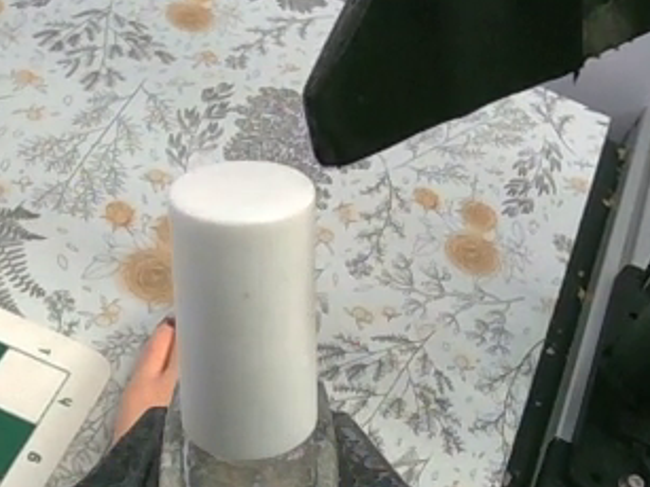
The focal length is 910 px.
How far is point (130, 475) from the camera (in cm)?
11.2
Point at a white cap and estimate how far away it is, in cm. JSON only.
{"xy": [242, 202], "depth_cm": 9.2}
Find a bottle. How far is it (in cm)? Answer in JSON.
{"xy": [248, 460], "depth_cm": 10.3}
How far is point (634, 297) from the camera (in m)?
0.601
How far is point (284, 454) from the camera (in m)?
0.104
